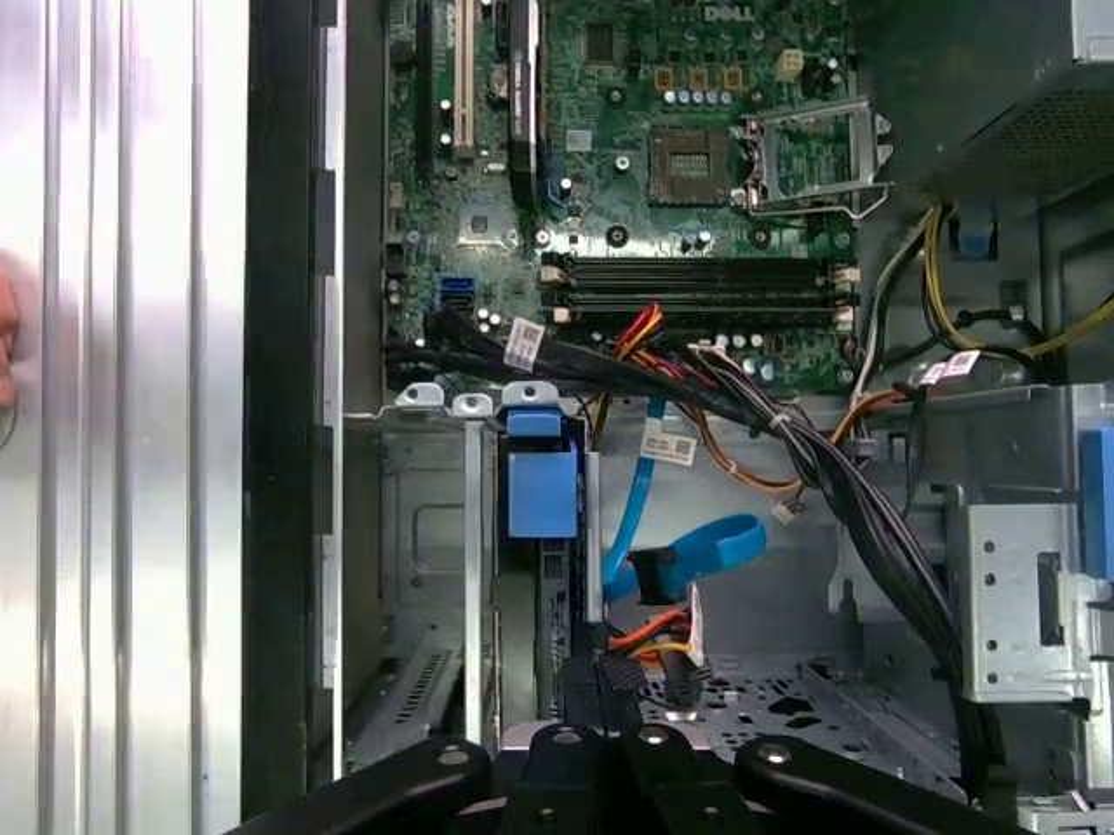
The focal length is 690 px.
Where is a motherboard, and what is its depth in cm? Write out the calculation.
Pixel: (594, 169)
Edges: (389, 195), (846, 195)
Size in the image = 846 - 389 = 457 px
Actual size ≈ 23.5 cm
Distance from the camera = focal length * actual size / size in the image = 690 * 23.5 / 457 = 35.5 cm
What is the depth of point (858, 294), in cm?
34.4
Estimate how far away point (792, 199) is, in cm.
35.0
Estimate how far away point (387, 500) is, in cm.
36.8
